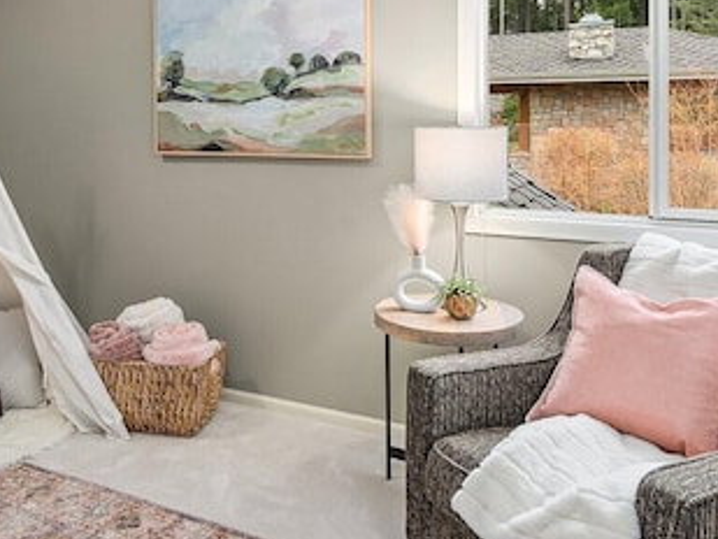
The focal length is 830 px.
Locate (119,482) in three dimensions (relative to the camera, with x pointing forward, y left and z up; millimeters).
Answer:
(3007, 879, -774)

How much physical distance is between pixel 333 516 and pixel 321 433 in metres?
0.76

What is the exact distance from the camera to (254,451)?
10.9 ft

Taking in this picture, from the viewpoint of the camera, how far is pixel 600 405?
2233 mm

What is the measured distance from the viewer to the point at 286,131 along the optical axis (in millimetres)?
3591

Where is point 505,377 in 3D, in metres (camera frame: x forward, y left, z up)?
(2.40, -0.40, -0.30)

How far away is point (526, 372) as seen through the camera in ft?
7.99

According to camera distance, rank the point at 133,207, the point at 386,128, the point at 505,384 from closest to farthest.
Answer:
1. the point at 505,384
2. the point at 386,128
3. the point at 133,207

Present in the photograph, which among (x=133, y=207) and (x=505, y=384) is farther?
(x=133, y=207)

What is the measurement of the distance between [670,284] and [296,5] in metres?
1.94

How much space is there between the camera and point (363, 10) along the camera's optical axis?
11.0 feet

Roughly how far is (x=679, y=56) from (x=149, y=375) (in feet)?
7.74

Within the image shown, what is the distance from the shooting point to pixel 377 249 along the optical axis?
11.4 feet

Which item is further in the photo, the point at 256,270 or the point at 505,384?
the point at 256,270

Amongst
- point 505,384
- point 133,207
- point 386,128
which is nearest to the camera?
point 505,384

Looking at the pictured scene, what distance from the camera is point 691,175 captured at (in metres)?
3.05

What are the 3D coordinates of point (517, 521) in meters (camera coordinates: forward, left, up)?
(1.88, -0.33, -0.54)

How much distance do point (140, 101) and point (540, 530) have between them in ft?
9.55

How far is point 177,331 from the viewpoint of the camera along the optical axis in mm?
3483

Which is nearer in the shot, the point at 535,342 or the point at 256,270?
the point at 535,342

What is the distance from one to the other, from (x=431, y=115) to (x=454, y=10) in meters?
0.41

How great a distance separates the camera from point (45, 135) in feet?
13.8

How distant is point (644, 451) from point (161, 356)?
6.50ft
